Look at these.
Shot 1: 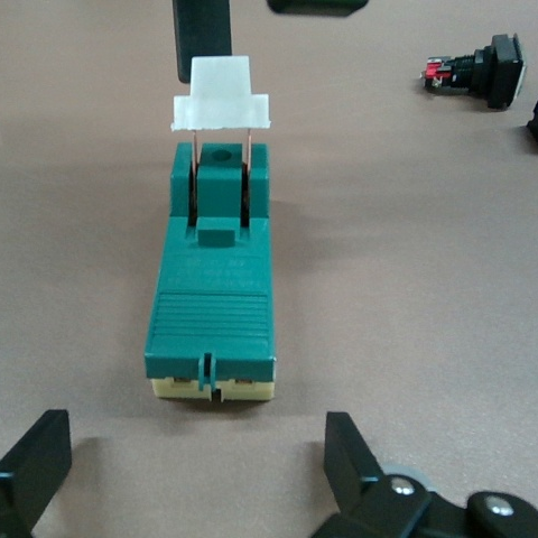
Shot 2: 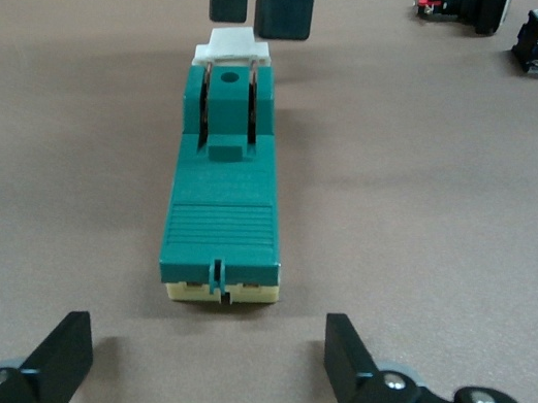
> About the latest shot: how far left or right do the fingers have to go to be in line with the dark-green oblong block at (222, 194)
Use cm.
right 0.6 cm
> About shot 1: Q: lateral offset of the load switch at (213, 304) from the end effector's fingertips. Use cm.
right 0.6 cm
